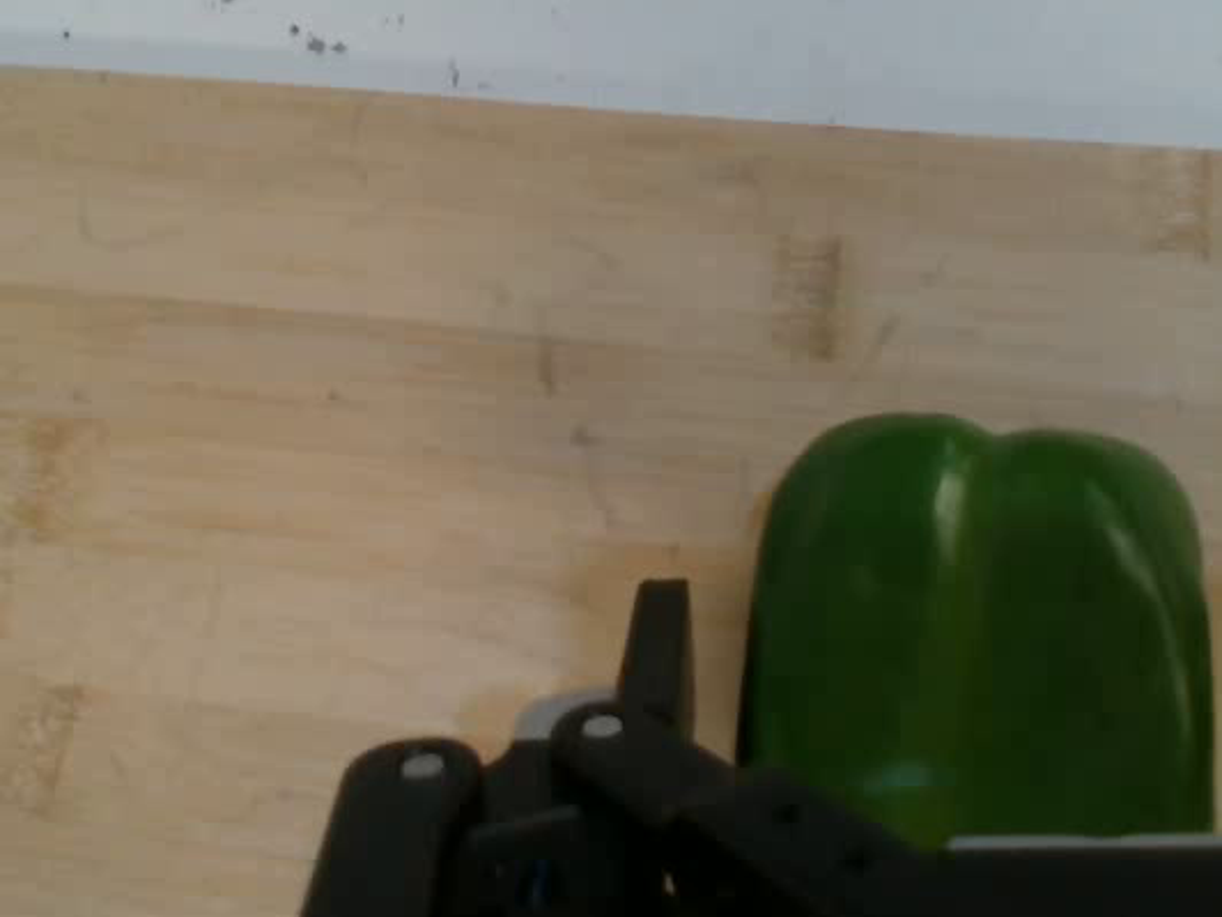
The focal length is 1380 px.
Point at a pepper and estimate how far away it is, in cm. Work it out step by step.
Location: (977, 646)
Edge pixels: (749, 629), (1207, 629)
Span in the image = 1207 − 749 = 458 px
Real span ≈ 5.9 cm
Distance = focal length × real span ÷ span in the image = 1380 × 5.9 ÷ 458 = 17.8 cm
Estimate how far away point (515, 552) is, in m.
0.244
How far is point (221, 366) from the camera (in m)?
0.260
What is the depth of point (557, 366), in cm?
25.1
